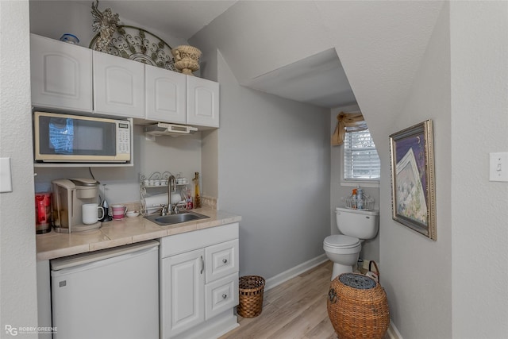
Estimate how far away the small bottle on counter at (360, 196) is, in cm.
320.8
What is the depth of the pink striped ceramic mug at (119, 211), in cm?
200.8
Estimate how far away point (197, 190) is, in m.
2.549
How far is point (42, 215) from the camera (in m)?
1.603
